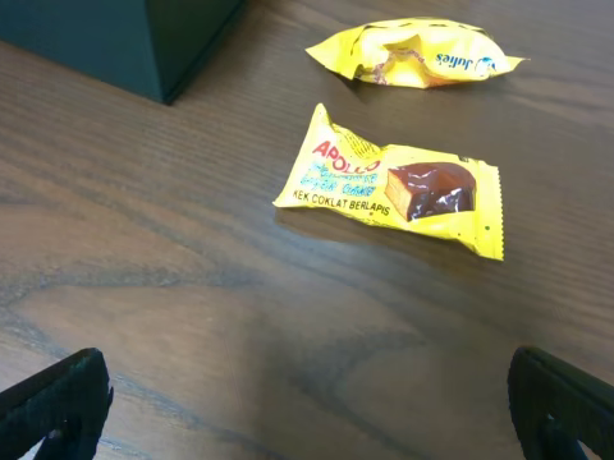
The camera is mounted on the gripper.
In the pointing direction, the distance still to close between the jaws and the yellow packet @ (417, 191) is 11 centimetres.
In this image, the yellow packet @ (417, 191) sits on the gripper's right.
